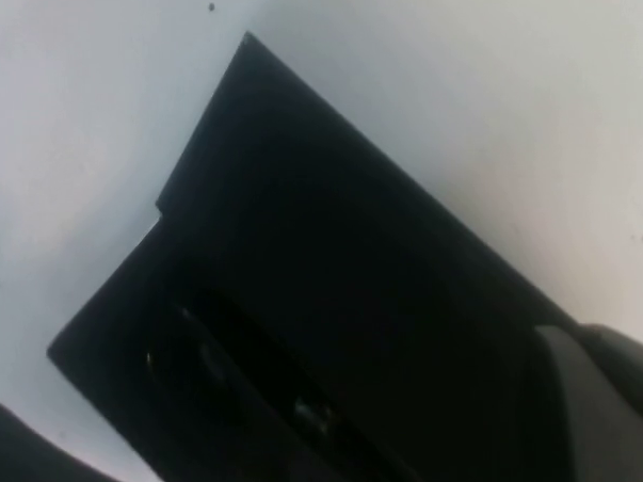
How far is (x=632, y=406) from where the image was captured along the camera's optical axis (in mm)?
87

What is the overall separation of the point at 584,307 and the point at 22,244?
24.2 centimetres

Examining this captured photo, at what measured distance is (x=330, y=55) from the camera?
0.272 meters

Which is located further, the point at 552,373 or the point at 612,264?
the point at 612,264

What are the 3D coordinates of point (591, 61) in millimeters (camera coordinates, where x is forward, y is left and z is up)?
(243, -100, 67)

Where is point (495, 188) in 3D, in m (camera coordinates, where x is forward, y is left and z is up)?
(0.246, -0.066, 0.020)

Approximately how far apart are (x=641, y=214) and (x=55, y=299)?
24.2 cm

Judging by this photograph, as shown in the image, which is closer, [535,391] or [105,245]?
[535,391]

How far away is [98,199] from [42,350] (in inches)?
2.80

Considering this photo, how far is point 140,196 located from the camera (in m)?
0.287

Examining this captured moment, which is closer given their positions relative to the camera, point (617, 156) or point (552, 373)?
point (552, 373)

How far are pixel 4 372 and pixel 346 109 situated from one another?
19.2cm

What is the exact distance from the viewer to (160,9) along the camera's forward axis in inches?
11.63

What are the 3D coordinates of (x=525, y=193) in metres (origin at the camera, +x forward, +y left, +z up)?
(0.242, -0.076, 0.018)

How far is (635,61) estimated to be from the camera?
238mm

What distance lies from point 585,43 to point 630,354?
176mm

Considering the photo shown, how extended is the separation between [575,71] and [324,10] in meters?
0.103

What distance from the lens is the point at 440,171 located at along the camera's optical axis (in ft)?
0.828

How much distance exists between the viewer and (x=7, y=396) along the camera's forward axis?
29.2cm

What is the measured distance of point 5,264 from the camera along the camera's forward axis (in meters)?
0.301

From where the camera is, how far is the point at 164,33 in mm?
294
